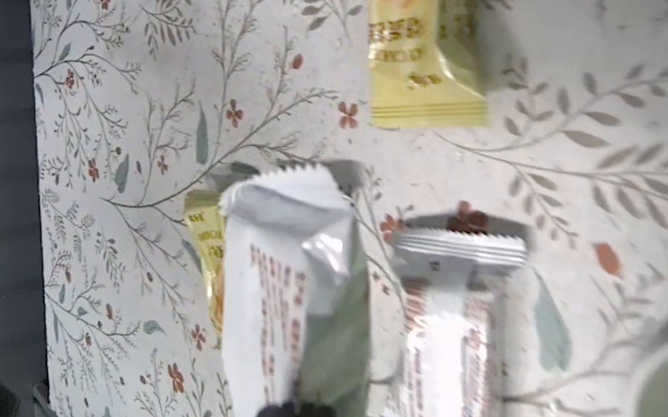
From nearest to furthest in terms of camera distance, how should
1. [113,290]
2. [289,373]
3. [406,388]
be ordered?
[289,373], [406,388], [113,290]

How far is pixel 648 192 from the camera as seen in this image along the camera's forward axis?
6.91 inches

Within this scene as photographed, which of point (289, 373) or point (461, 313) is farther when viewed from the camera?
point (461, 313)

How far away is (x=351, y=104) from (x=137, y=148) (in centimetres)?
20.2

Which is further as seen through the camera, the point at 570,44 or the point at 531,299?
the point at 531,299

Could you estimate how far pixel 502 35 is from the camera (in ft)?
0.646

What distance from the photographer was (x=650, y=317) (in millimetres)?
184

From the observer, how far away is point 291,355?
94mm

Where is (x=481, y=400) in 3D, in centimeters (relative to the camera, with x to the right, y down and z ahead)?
(5.0, 5.9, 21.2)

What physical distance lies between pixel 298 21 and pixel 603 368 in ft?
0.581

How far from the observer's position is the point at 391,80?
0.211 meters

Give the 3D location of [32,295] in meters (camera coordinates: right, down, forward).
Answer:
(-0.312, 0.080, 0.597)

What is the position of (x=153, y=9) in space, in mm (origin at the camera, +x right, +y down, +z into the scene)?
(-117, -120, 350)

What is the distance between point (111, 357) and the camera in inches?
18.59

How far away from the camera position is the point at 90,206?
1.511 feet

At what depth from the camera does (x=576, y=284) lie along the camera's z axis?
19.8 centimetres

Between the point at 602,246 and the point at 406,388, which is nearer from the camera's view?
the point at 602,246

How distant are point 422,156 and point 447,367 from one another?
7.2 centimetres

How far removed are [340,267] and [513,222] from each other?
0.130 meters

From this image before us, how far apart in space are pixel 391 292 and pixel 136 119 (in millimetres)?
229

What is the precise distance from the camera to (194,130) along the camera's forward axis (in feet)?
1.113

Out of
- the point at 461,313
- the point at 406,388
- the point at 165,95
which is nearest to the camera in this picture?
the point at 461,313

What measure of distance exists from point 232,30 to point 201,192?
0.281 feet
